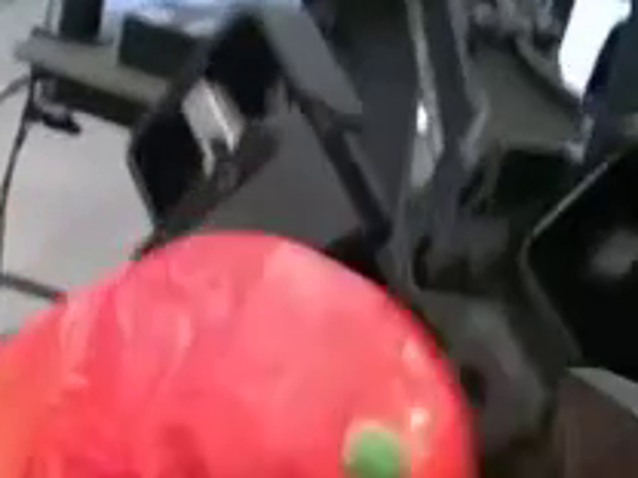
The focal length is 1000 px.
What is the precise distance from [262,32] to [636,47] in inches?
3.44

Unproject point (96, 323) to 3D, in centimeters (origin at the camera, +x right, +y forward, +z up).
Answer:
(-2.6, 11.2, -1.0)

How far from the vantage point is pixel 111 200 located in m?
3.115

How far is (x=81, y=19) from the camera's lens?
3.467 feet

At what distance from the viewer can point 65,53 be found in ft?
3.355

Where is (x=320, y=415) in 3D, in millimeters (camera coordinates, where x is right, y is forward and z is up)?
(0, 98, -17)

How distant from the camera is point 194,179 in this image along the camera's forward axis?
0.756 ft

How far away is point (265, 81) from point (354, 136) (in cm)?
2.7

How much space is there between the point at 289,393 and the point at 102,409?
0.82 inches

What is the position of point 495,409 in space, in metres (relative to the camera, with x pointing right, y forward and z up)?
(0.030, 0.184, -0.030)

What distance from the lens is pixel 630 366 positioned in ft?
0.602

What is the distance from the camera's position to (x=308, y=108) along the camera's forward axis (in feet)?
0.673

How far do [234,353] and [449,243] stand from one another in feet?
0.327

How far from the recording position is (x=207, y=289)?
10.9cm

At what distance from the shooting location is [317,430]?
0.097m

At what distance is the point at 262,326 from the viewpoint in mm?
104
